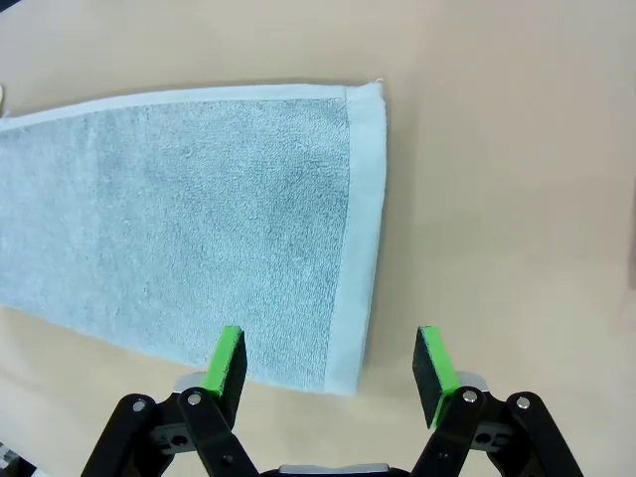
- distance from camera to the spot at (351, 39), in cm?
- approx. 17.1 cm
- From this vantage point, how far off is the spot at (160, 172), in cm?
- approx. 20.0 cm
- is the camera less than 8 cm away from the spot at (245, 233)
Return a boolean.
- false
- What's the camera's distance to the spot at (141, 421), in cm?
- approx. 8.6 cm
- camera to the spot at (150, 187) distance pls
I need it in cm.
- approx. 20.5 cm
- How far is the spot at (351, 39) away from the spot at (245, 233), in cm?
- approx. 12.3 cm
